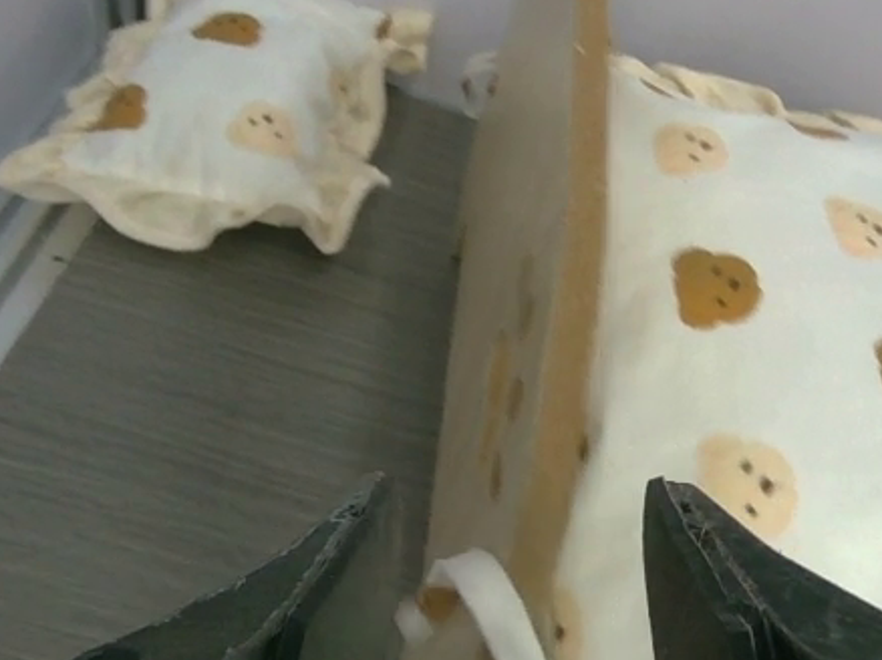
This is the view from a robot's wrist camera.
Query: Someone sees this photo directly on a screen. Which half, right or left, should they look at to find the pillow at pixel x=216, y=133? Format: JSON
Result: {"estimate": "left"}
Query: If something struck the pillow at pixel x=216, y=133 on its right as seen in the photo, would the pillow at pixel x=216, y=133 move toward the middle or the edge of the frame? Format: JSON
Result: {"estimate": "the edge"}
